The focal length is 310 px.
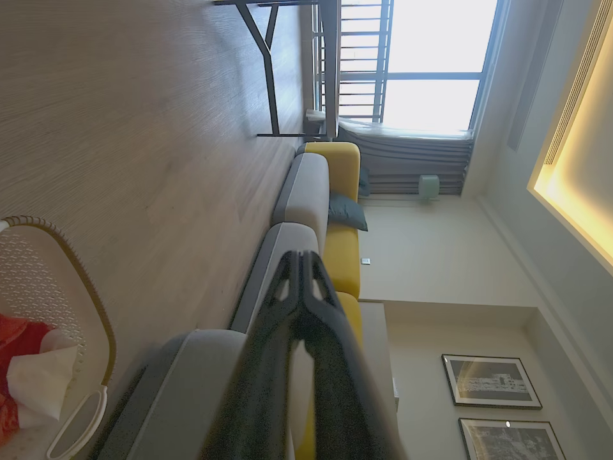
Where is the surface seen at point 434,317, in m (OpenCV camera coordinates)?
(1.101, 0.753, 2.699)

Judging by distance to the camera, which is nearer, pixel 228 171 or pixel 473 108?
pixel 228 171

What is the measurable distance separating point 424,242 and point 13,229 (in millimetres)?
3290

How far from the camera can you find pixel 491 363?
242.1 cm

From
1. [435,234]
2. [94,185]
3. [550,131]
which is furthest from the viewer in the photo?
[435,234]

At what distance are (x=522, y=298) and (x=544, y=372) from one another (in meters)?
0.574

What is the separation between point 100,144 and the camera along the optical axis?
25.62 inches

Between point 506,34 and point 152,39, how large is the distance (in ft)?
11.120

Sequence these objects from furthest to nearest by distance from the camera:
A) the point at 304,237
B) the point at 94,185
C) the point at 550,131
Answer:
1. the point at 550,131
2. the point at 304,237
3. the point at 94,185

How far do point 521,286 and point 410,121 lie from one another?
2.155 metres

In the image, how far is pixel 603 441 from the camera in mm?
1833

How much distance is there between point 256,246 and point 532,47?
326.6cm

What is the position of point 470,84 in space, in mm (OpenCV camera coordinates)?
(1827, -1621, 3375)

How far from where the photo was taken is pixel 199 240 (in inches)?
44.16

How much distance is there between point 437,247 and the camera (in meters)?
3.173

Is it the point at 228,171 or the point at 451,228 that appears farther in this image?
the point at 451,228

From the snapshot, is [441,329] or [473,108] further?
[473,108]

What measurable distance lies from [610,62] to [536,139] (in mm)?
897

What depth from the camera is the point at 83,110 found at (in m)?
0.602

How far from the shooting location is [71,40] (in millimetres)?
562

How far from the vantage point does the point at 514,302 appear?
257.7 centimetres

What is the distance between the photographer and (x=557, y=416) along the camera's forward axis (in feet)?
6.786

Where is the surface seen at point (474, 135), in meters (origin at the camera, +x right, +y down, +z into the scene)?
(1.919, -1.086, 3.495)
